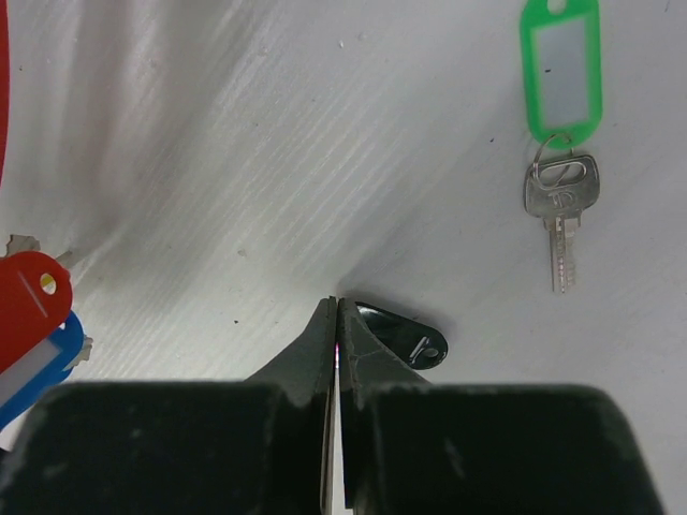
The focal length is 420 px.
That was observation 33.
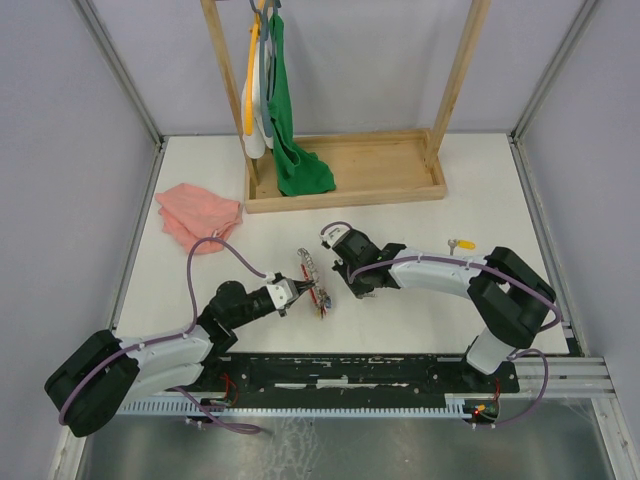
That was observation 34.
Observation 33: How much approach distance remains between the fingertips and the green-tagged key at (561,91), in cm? 4.2
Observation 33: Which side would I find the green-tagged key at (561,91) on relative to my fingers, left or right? right
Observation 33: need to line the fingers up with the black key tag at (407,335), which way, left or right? right
